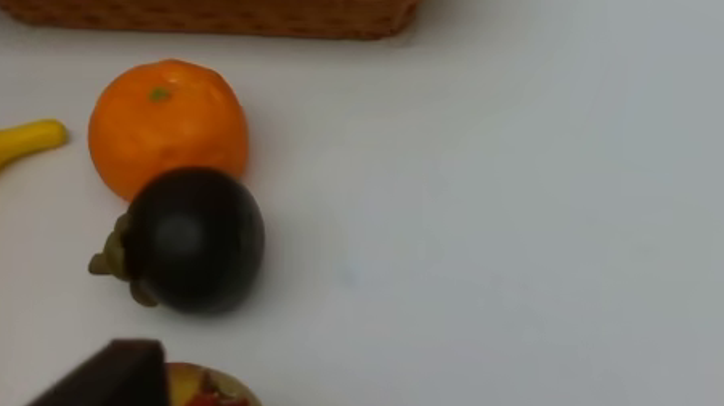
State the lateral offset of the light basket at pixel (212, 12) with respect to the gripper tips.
left: 13.9 cm
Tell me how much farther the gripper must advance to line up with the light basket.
roughly 41.4 cm
